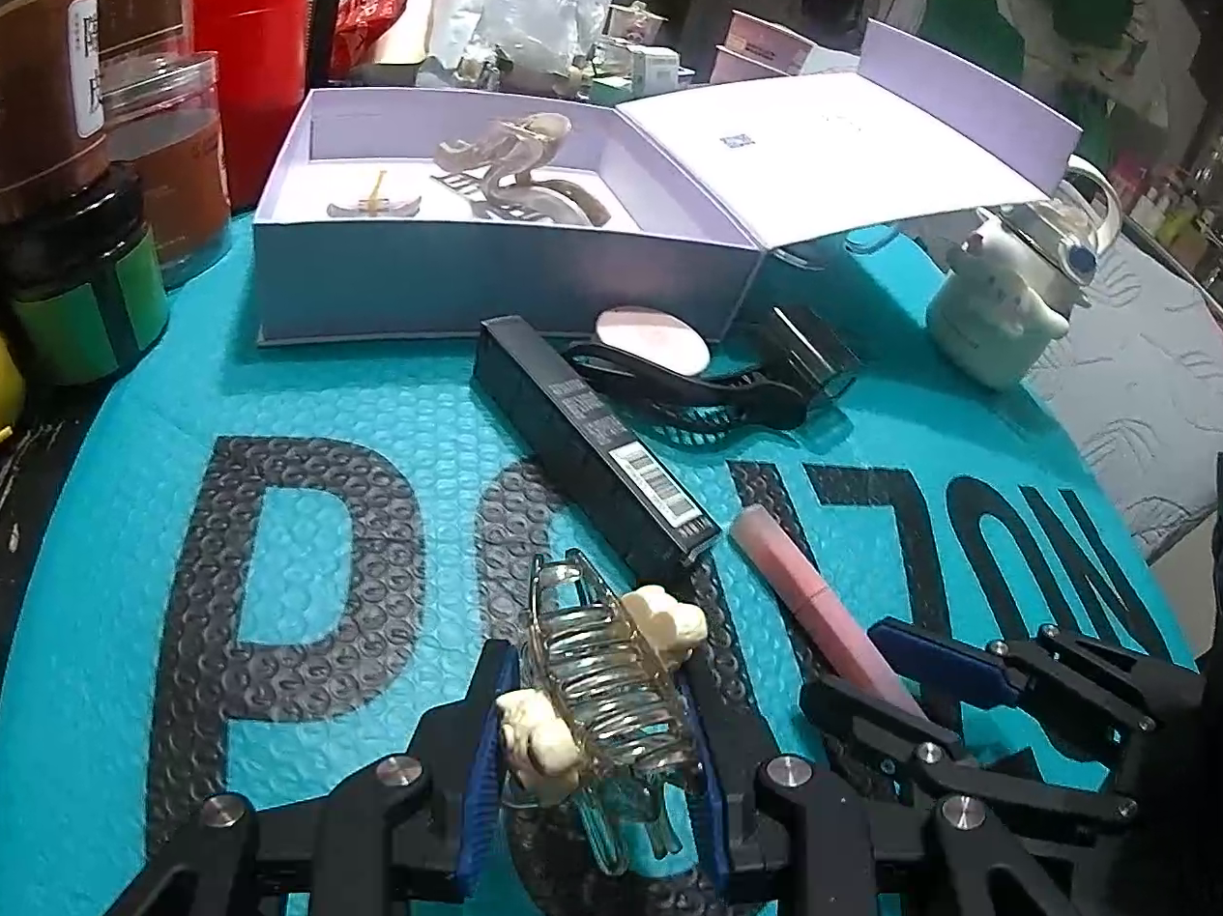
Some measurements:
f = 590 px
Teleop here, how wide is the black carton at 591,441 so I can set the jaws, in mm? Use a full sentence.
A grasp on the black carton at 591,441 requires a jaw opening of about 32 mm.
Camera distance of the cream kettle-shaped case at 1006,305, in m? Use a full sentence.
Relative to the camera, the cream kettle-shaped case at 1006,305 sits at a depth of 0.307 m.
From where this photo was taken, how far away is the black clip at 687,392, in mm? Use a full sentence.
The distance between the lens and the black clip at 687,392 is 224 mm.
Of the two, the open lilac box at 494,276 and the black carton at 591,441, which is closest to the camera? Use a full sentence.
Comparing how far the open lilac box at 494,276 and the black carton at 591,441 are from the camera, the nearer is the black carton.
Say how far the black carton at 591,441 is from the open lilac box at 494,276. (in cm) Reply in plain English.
Straight-line distance, the black carton at 591,441 to the open lilac box at 494,276: 9.0 cm.
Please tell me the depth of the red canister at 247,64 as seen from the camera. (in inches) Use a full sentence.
The red canister at 247,64 appears at a camera distance of 8.5 in.
